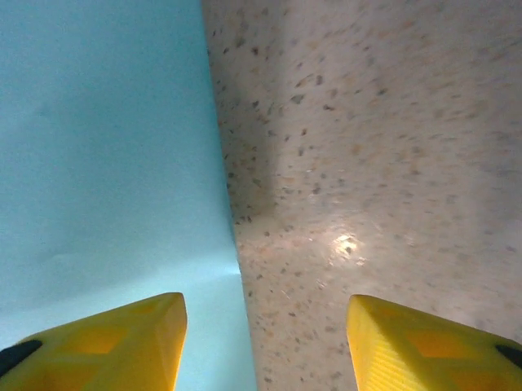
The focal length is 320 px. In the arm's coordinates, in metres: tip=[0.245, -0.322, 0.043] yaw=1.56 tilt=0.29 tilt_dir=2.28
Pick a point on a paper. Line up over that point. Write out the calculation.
Paper: at (107, 147)
Going straight down, the gripper lands at: (247, 258)
Offset right in the image ≈ -0.045 m
Offset up in the image ≈ 0.045 m
Image right, in the arm's axes = (cos(yaw), sin(yaw)) = (cos(1.56), sin(1.56)) = (0.011, 1.000)
Image up, in the arm's axes = (-sin(yaw), cos(yaw)) = (-1.000, 0.011)
Move = offset right · image right + offset up · image up = -0.045 · (0.011, 1.000) + 0.045 · (-1.000, 0.011) = (-0.045, -0.045) m
Goal = tip + move = (0.245, -0.322) + (-0.045, -0.045) = (0.200, -0.367) m
Length of the move = √((-0.045)² + (-0.045)²) = 0.064 m
Lined up before moving (within 0.02 m)? 0.064 ≥ 0.02, so no
